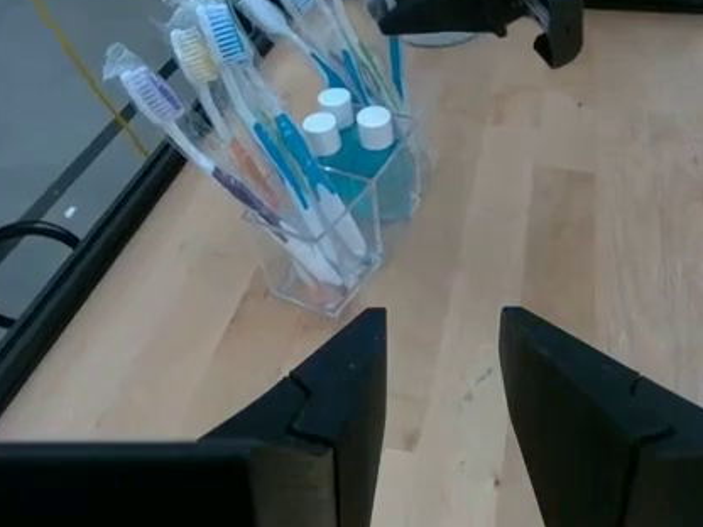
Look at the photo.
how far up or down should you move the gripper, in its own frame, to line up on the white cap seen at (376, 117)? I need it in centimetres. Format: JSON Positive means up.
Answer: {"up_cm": 0.3}
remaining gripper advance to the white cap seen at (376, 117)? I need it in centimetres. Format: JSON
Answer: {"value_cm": 26.1}
